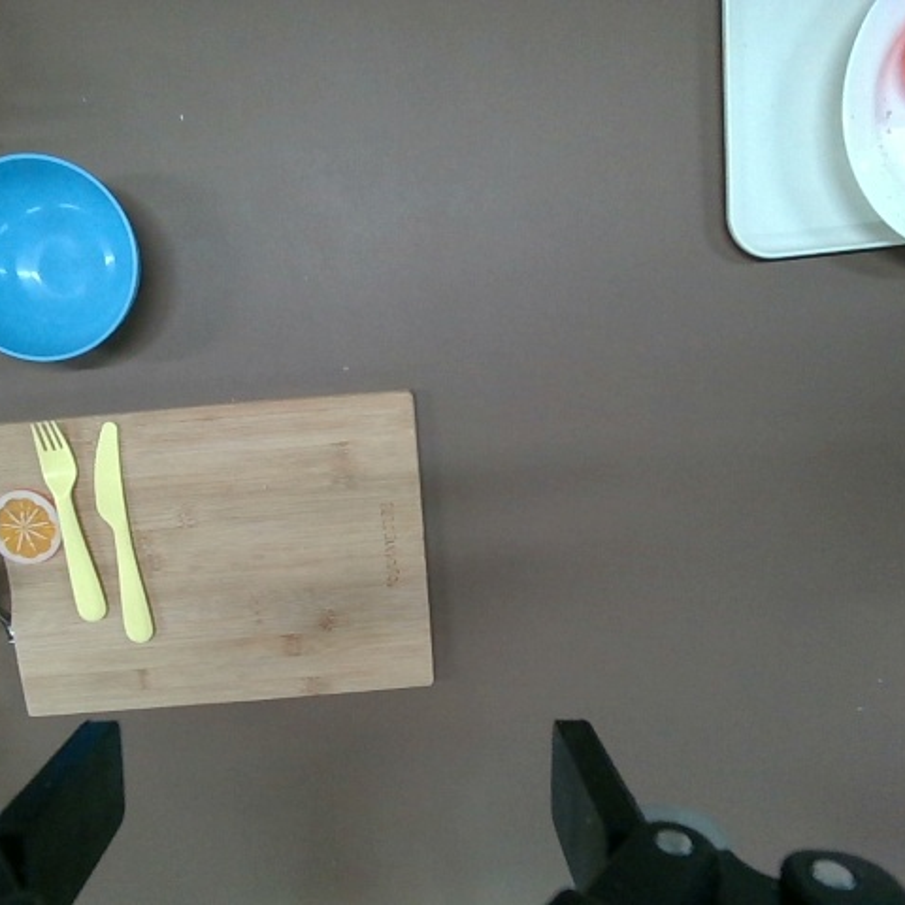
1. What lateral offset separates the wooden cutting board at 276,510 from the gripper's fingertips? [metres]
0.07 left
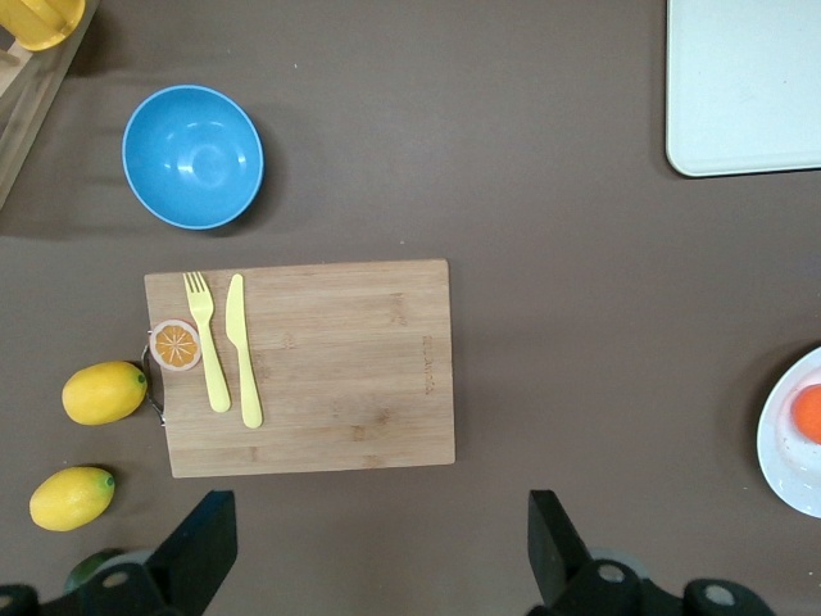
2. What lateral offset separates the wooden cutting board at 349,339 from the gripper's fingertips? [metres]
0.06 left
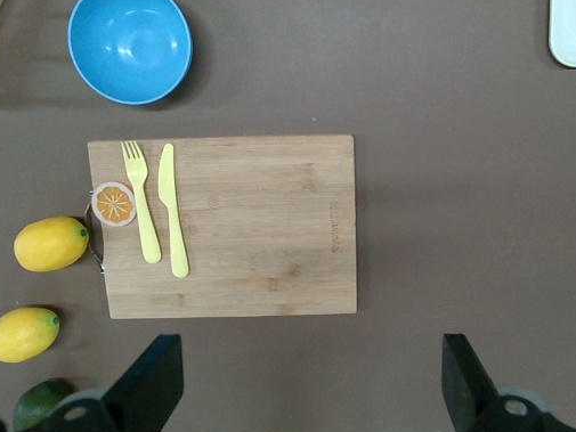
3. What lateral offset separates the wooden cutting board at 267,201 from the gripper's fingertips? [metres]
0.08 left
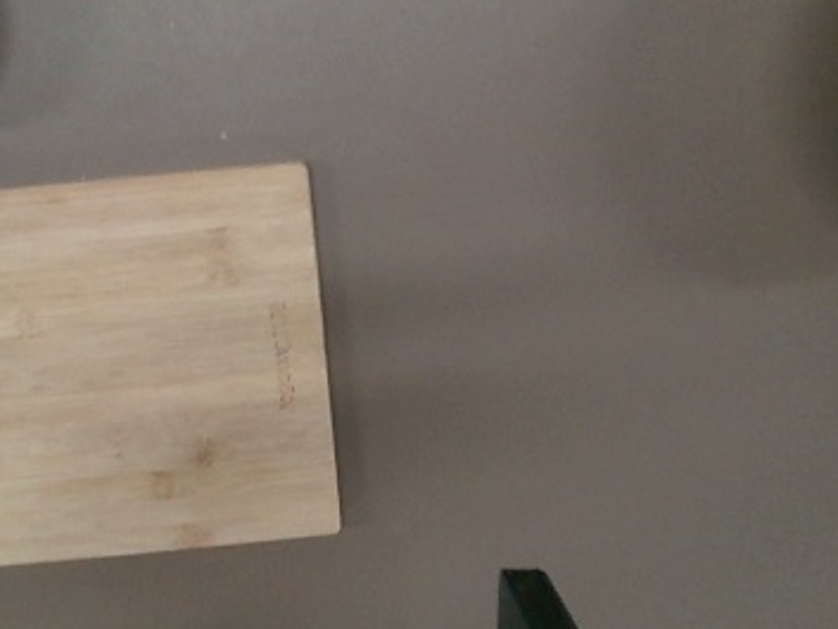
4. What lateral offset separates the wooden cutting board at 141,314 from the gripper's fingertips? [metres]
0.08 left
